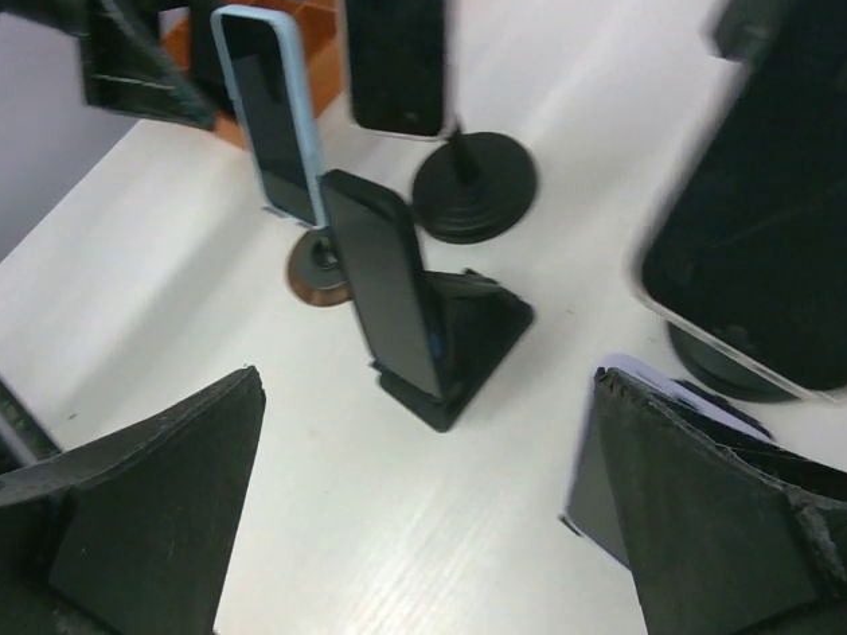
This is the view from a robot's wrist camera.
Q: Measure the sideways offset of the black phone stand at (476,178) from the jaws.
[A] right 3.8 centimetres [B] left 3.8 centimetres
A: A
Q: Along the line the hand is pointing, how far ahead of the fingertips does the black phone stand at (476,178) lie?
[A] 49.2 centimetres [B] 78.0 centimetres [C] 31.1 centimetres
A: C
